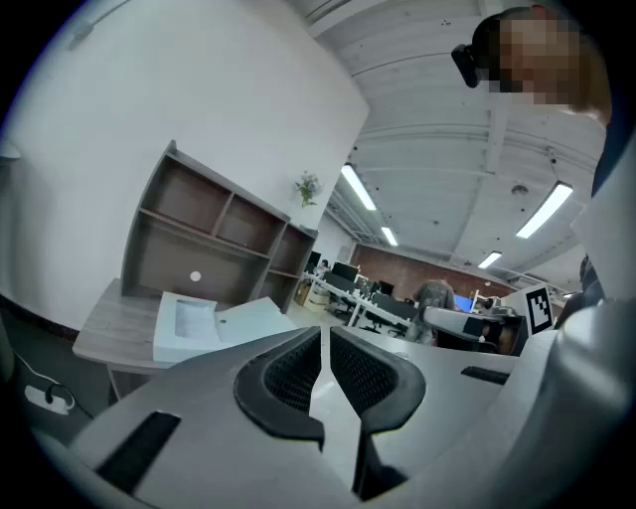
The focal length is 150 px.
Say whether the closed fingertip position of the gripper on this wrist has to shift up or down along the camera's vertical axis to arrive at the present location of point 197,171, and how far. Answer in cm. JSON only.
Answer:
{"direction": "up", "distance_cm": 35.8}

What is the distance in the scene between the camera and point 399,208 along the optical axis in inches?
118.79

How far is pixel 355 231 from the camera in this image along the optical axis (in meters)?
4.31

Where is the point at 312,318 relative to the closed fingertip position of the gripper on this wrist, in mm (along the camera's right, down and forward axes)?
(-167, 1228, 2715)

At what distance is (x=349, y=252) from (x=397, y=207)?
6.816 feet

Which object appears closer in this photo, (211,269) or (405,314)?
(211,269)

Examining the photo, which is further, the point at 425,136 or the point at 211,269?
the point at 425,136

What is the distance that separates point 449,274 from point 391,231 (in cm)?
265.4

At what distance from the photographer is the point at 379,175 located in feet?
7.76

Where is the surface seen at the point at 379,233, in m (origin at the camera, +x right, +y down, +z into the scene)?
(1.793, -0.637, 4.409)

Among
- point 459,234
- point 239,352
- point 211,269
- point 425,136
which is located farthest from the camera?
point 459,234

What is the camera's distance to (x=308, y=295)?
317.4 cm

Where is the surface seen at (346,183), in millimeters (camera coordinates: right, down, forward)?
(528, -1449, 2895)

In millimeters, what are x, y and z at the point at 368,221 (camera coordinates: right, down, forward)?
(1340, -922, 4074)

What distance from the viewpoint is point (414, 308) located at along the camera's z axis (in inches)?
84.14

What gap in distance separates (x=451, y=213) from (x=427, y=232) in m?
1.11

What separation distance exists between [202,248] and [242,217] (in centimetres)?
25.6

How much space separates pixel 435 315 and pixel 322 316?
328.2 centimetres

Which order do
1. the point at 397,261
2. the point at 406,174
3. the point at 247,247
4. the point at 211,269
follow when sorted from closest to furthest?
the point at 211,269
the point at 247,247
the point at 406,174
the point at 397,261

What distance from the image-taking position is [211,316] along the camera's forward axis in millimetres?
527

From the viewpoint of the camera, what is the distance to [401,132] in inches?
54.57

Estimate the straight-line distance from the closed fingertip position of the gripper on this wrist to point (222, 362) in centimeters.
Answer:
7.8

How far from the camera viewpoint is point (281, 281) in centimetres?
101.3

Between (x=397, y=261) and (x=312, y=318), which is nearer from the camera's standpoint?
(x=312, y=318)

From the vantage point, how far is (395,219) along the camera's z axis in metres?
3.56

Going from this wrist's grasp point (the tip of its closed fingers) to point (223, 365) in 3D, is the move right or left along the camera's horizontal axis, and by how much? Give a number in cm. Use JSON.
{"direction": "left", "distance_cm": 5.5}

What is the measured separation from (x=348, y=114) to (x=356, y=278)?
2.67 meters
